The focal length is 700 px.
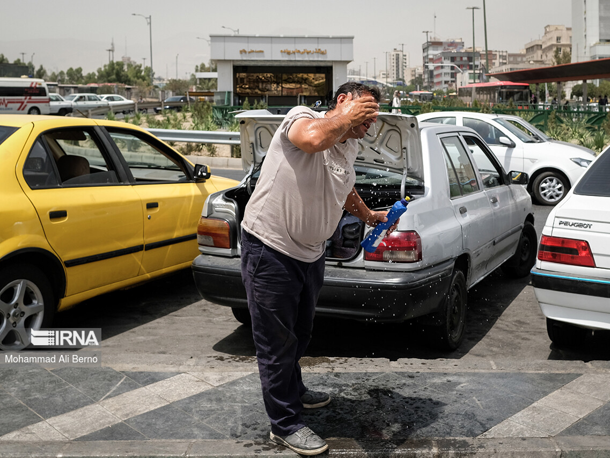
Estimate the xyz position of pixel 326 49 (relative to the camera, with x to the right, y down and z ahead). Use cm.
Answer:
(154, -1258, 4899)

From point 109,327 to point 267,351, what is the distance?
2.77m

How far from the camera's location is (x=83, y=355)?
15.3 feet

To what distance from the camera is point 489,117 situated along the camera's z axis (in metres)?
12.9

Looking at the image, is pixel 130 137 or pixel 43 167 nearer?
pixel 43 167

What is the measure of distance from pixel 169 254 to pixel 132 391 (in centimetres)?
228

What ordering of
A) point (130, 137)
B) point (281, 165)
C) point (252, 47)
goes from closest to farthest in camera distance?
point (281, 165) < point (130, 137) < point (252, 47)

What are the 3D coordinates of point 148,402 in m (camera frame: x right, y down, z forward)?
(-0.82, 0.90, 3.65)

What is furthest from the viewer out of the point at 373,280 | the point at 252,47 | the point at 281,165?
the point at 252,47

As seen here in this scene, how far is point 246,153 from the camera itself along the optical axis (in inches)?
216

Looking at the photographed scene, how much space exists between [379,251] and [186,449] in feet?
6.24

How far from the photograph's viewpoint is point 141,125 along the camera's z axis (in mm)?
20074

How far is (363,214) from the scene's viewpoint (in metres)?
3.64

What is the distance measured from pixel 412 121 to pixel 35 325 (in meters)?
2.87

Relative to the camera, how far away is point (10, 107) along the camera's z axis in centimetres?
3825

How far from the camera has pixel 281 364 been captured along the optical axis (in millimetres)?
3128

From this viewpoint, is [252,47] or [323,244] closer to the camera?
[323,244]

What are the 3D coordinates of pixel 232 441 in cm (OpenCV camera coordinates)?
(-34, 98, 323)

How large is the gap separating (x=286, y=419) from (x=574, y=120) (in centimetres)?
2161

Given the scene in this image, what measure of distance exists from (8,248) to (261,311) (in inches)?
83.1

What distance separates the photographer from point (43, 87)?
39868 millimetres

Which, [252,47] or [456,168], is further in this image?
[252,47]

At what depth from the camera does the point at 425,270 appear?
4.53 m
